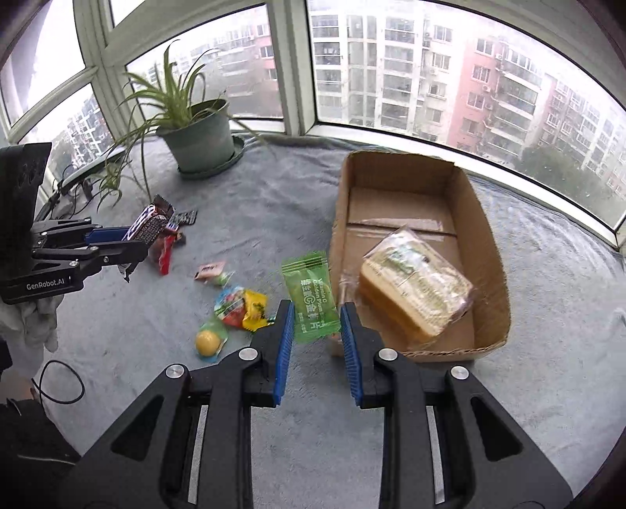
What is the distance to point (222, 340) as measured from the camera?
228mm

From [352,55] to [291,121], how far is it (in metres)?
0.181

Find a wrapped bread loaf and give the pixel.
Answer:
[414,286]

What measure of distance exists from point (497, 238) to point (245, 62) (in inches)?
23.02

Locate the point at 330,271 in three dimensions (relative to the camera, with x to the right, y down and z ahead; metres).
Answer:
(0.014, 0.020, 0.203)

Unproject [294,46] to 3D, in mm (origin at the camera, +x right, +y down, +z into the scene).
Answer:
(-35, -348, 311)

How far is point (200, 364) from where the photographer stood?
214mm

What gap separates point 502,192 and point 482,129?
4.83 inches

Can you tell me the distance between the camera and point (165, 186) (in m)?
0.422

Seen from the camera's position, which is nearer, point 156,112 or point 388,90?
point 388,90

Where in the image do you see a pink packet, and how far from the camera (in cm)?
(208,270), 27.5 cm

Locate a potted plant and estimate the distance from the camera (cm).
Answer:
(196, 132), 34.2 cm

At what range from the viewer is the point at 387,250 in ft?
0.761

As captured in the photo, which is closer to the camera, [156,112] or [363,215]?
[363,215]

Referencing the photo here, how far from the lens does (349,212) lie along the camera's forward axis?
0.320 meters

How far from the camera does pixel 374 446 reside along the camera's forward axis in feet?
0.514

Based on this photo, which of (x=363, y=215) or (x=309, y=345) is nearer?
(x=309, y=345)

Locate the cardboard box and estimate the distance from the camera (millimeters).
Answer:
(488, 250), 211 millimeters

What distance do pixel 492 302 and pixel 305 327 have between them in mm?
196

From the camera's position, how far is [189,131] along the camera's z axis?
33.3cm

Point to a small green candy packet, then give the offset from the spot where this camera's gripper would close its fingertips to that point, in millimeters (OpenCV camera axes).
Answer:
[311, 300], offset (-3, -9, -7)

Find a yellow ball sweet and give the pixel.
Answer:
(207, 342)

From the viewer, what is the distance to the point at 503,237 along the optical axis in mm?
281
